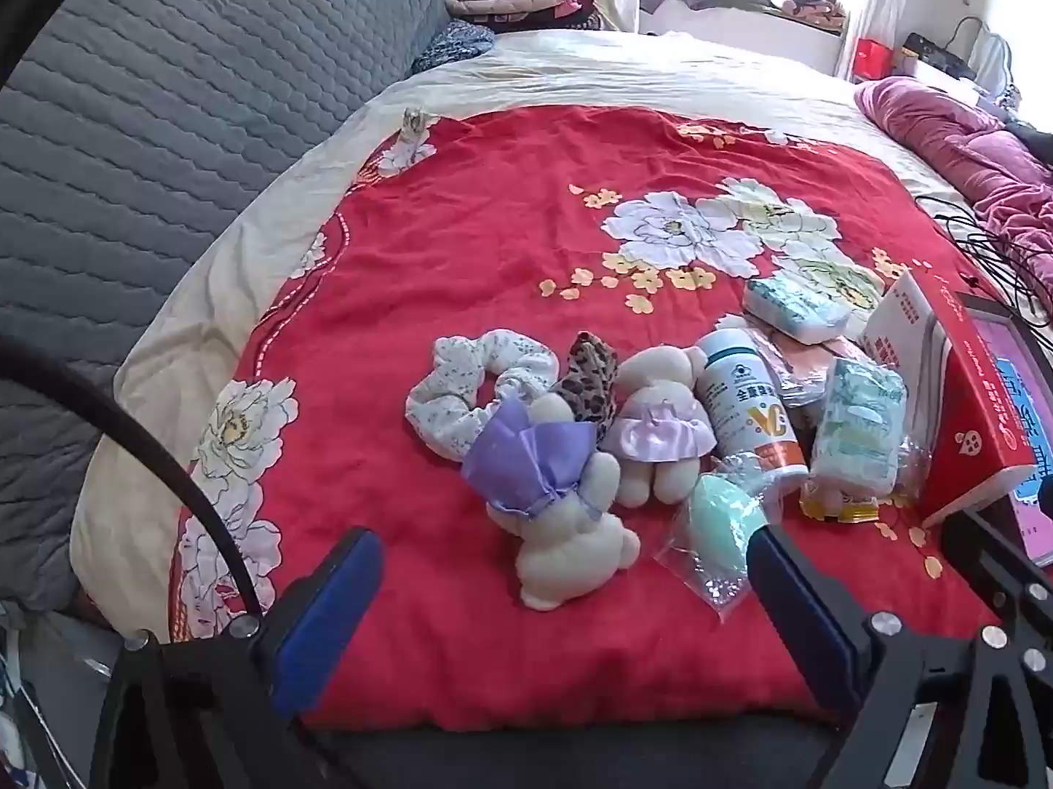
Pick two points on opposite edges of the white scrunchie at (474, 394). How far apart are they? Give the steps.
True span ~ 9.6 cm
Opposite edges: (413, 429), (528, 336)
Apparent span = sqrt((528 - 413)**2 + (429 - 336)**2) = 148 px
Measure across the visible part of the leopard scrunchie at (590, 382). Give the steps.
True span ~ 2.5 cm
Opposite edges: (564, 375), (613, 395)
Apparent span = sqrt((613 - 564)**2 + (395 - 375)**2) = 53 px
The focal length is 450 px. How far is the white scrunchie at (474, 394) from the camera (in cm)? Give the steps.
Depth = focal length * true span / apparent span = 450 * 9.6 / 148 = 29.2 cm
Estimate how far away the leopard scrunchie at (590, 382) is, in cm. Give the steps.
Depth = focal length * true span / apparent span = 450 * 2.5 / 53 = 21.2 cm
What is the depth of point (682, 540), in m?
0.21
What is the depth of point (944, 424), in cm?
22.3
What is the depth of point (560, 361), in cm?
30.8
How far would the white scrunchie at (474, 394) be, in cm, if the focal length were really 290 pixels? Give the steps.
Depth = focal length * true span / apparent span = 290 * 9.6 / 148 = 18.8 cm
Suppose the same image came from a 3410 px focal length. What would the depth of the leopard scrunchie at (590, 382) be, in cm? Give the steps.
Depth = focal length * true span / apparent span = 3410 * 2.5 / 53 = 160.8 cm
